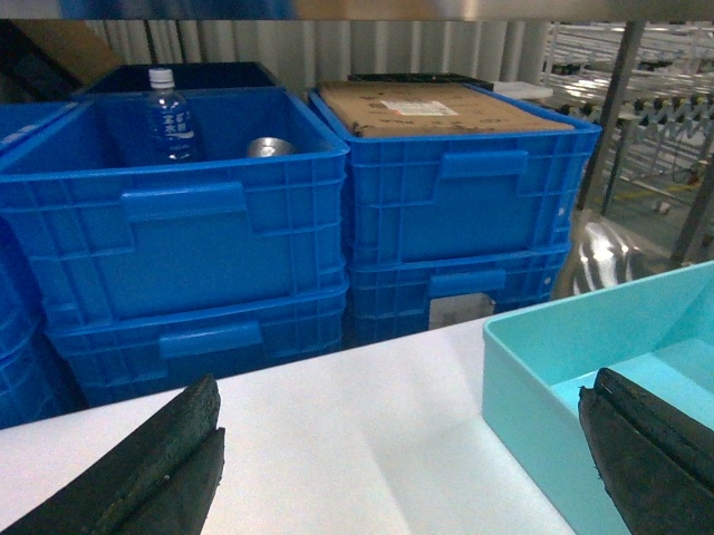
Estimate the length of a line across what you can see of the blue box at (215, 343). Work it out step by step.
Physical size ≈ 28.9 cm
Endpoints: (72, 368), (340, 323)
Size in pixels = sqrt((340 - 72)^2 + (368 - 323)^2) = 272 px
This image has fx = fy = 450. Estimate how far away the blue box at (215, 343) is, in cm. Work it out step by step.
Distance = focal length * physical size / size in pixels = 450 * 28.9 / 272 = 47.8 cm
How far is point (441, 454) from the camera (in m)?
0.382
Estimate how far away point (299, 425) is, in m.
0.412
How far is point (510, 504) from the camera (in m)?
0.341
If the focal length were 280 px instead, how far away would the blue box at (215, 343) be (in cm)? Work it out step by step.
Distance = focal length * physical size / size in pixels = 280 * 28.9 / 272 = 29.8 cm
